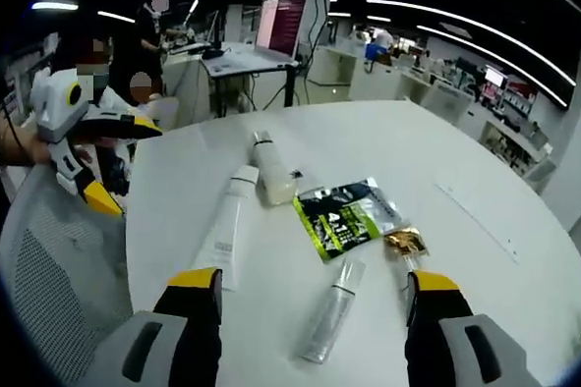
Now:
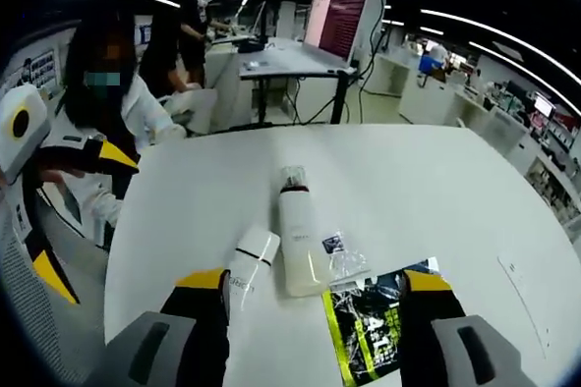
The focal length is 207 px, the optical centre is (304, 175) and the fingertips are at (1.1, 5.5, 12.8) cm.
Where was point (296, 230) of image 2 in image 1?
[271, 162]
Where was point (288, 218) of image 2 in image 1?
[263, 157]
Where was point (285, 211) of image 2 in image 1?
[260, 154]
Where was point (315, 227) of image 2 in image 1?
[281, 159]
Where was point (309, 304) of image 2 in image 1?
[285, 208]
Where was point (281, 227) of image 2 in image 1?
[259, 164]
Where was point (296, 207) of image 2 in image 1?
[268, 150]
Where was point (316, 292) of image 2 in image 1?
[289, 199]
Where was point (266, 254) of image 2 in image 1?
[252, 178]
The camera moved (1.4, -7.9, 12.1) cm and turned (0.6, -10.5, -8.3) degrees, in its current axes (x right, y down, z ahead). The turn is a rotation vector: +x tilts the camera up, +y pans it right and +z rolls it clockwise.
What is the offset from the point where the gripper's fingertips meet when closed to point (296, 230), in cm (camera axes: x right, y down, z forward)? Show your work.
In image 1: (271, 162)
Lens distortion: small
Corrected for the turn = (271, 162) rotated by (-0.6, 10.5, 8.3) degrees = (311, 162)
Shift in y = 162 - 230 = -68 px
Pixels from centre = 162 - 175 = -13 px
Depth = (focal length * move down - pixels from centre * move ahead) / shift = (207 * (-7.9) - (-13) * 12.1) / (-68) = (-1635.3 - (-157.3)) / (-68) = -1478 / (-68) = 21.7 cm
Right of the camera ≈ -0.9 cm
Down from the camera ≈ 6.0 cm
Offset = (right, down, depth) - fingertips = (-0.9, 6.0, 21.7) - (1.1, 5.5, 12.8) = (-2.0, 0.5, 8.9) cm
If I closed now, would that point be between the fingertips? no
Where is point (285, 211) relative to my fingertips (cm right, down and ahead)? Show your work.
In image 1: (260, 154)
Lens distortion: small
Corrected for the turn = (260, 154) rotated by (-0.6, 10.5, 8.3) degrees = (302, 153)
Shift in y = 153 - 211 = -58 px
Pixels from centre = 153 - 175 = -22 px
Depth = (focal length * move down - pixels from centre * move ahead) / shift = (207 * (-7.9) - (-22) * 12.1) / (-58) = (-1635.3 - (-266.2)) / (-58) = -1369.1 / (-58) = 23.6 cm
Right of the camera = (x - centre x) * depth / focal length = (285 - 304) * 23.6 / 207 = -2.2 cm
Down from the camera = (y - centre y) * depth / focal length = (211 - 175) * 23.6 / 207 = 4.1 cm
Offset = (right, down, depth) - fingertips = (-2.2, 4.1, 23.6) - (1.1, 5.5, 12.8) = (-3.3, -1.4, 10.8) cm
If I closed now, would that point be between the fingertips? no
